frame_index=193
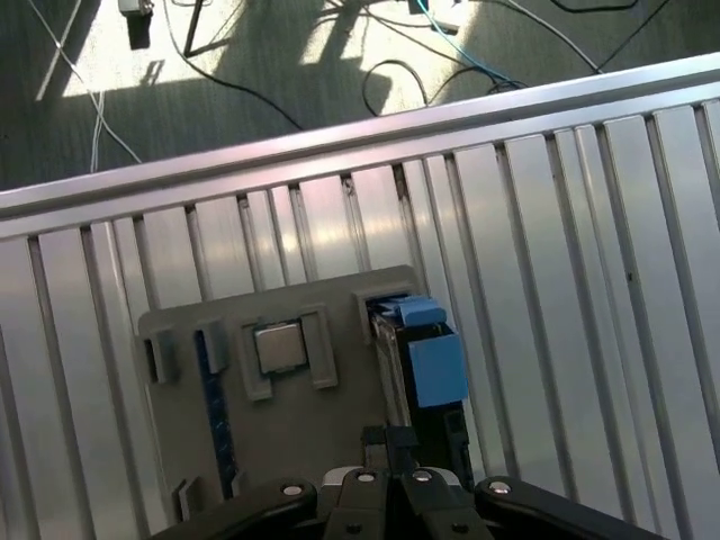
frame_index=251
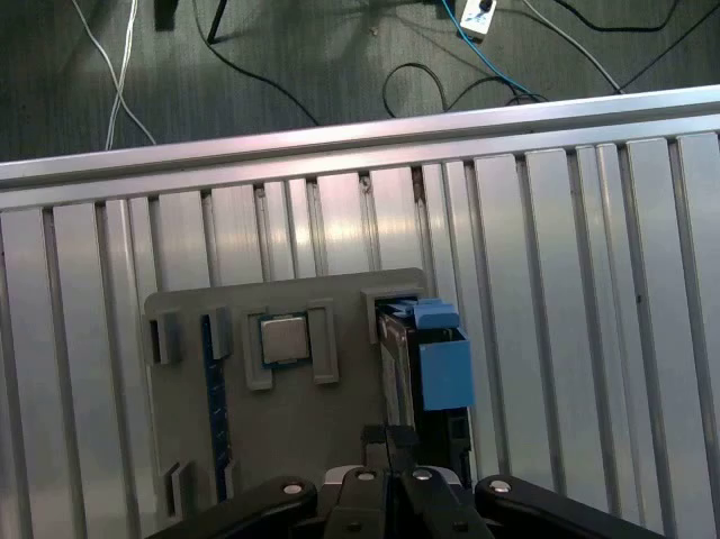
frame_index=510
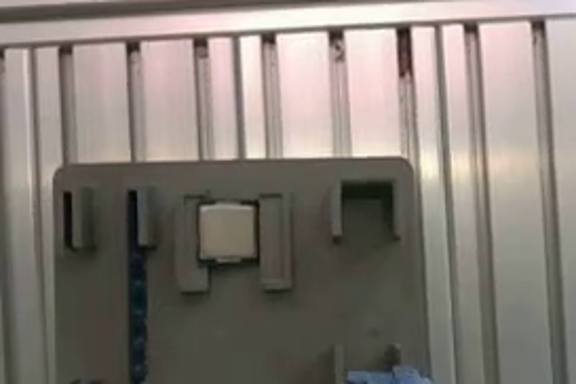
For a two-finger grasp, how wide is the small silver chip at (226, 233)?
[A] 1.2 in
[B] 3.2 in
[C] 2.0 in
A
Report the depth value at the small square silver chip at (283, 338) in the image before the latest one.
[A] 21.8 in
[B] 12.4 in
B
